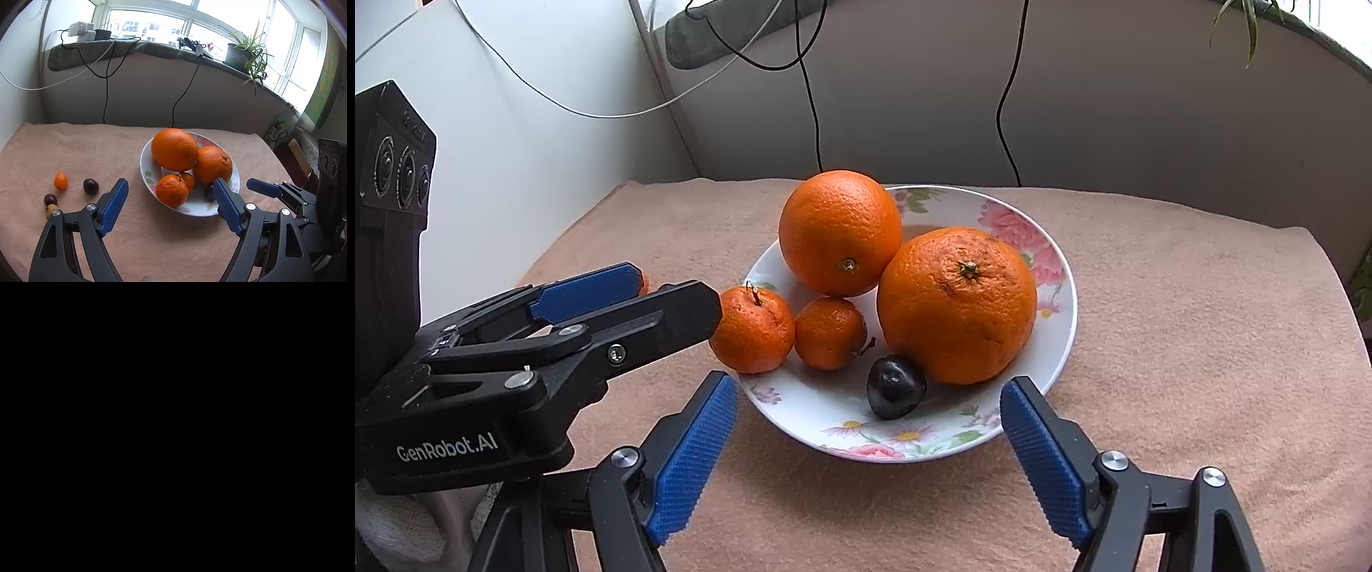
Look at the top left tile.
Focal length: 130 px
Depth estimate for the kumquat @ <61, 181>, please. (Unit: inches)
5.7in
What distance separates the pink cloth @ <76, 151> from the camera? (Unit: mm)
208mm
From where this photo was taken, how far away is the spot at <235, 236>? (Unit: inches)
6.2in
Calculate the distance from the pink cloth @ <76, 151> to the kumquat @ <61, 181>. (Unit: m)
0.078m
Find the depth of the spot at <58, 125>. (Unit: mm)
237mm
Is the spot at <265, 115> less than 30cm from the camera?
No
